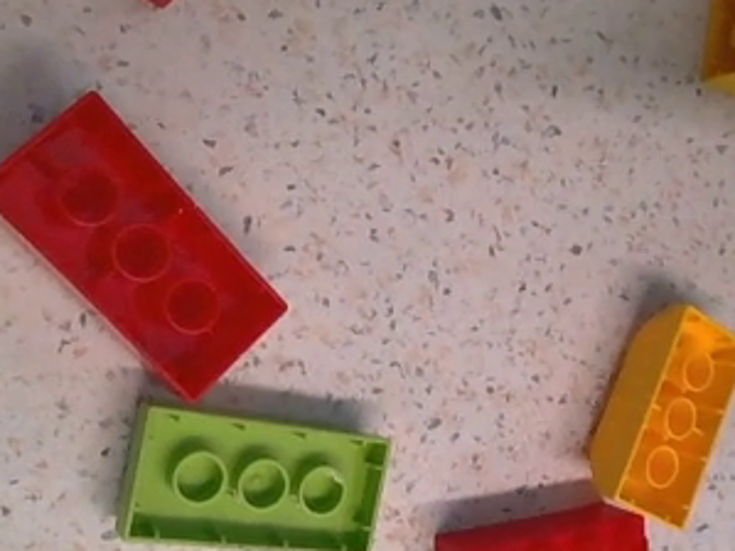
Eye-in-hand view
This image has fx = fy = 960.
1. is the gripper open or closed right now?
can't tell, it's not in view
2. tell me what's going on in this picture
some toy building bricks are scattered on a speckled surface, seen from above. several are lying with their hollow undersides showing, and a few are cut off by the edges of the photo. the middle of the surface is clear.
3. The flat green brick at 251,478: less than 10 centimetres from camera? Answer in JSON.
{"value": false}
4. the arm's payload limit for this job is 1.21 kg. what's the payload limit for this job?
1.21 kg
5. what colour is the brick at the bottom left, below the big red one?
it's a light green.
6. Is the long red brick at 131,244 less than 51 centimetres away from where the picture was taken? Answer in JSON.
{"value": true}
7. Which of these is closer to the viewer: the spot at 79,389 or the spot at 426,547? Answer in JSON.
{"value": "spot at 79,389"}
